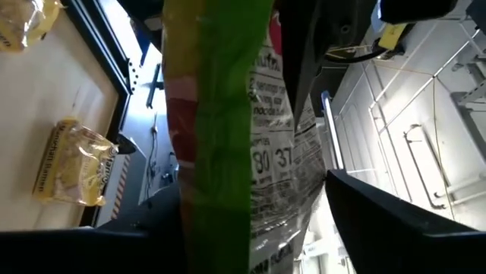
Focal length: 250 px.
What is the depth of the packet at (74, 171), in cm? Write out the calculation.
True size ≈ 11.1 cm
Edges: (67, 201), (86, 128)
Apparent size = sqrt((86 - 67)^2 + (201 - 128)^2) = 75 px
Depth = focal length * true size / apparent size = 250 * 11.1 / 75 = 37.0 cm
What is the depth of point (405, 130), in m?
2.829
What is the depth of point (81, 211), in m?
0.420
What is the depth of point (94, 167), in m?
0.392
